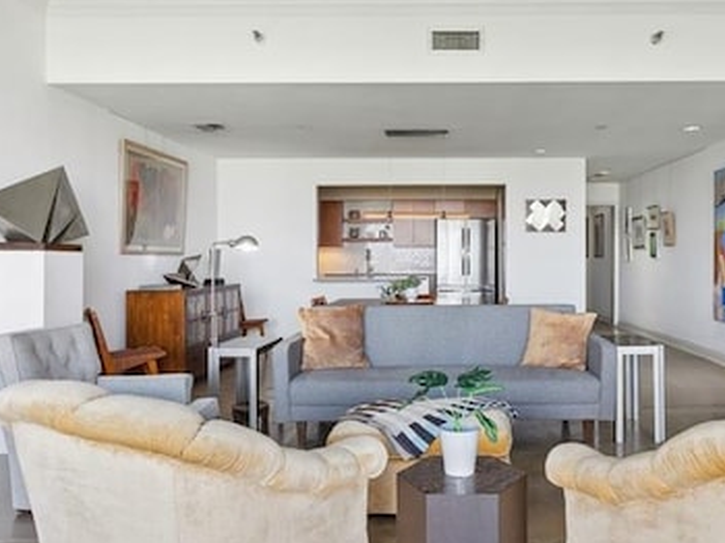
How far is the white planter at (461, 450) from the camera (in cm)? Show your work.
Opposite edges: (459, 428), (459, 478)
Actual size ~ 15.0 cm
Size in pixels = 478 - 428 = 50 px
Focal length ~ 620 px
Distance from the camera = focal length * actual size / size in pixels = 620 * 15.0 / 50 = 186.0 cm
